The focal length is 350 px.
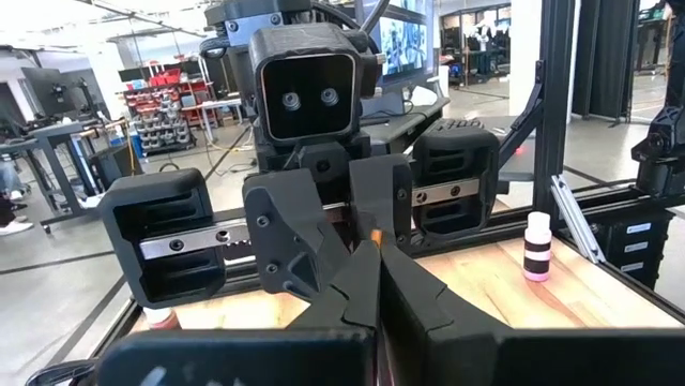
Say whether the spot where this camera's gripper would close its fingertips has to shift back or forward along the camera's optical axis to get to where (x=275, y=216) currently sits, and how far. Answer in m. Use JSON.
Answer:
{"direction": "forward", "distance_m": 0.038}

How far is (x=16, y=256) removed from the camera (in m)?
2.99

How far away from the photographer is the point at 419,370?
0.07m

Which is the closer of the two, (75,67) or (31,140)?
(31,140)

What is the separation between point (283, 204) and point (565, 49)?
1.766 ft

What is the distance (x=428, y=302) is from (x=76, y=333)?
2.51m

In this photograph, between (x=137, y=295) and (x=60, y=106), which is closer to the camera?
(x=137, y=295)

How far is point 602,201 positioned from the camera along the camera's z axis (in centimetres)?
65.6

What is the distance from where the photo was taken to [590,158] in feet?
10.15

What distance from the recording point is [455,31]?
486.7 centimetres

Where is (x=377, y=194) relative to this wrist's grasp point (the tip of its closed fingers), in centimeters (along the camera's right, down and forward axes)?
(0.4, -2.0, 4.1)

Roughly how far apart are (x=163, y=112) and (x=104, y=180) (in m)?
1.46

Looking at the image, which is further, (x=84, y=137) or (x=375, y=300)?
(x=84, y=137)

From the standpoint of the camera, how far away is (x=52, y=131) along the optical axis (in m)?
3.20

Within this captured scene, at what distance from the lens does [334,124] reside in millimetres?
176

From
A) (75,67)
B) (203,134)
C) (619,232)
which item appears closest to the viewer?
(619,232)

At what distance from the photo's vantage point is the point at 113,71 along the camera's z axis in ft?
14.39

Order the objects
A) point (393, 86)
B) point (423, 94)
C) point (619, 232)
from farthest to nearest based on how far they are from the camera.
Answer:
1. point (423, 94)
2. point (393, 86)
3. point (619, 232)

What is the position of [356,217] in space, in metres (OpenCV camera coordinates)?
(0.005, 0.009, 0.146)

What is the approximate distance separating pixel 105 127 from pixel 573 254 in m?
4.40

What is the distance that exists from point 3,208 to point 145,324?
421.1 cm

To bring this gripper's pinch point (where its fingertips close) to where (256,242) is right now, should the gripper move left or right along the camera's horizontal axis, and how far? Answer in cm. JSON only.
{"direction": "left", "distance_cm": 4.9}

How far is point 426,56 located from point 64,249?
11.120ft

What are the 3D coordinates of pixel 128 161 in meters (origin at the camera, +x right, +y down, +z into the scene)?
(-2.475, -0.398, 3.931)

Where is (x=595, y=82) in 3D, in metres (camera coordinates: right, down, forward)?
(2.862, -1.306, 3.927)

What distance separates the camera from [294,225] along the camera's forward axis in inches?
5.41

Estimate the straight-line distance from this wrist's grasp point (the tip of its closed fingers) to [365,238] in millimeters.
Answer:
31
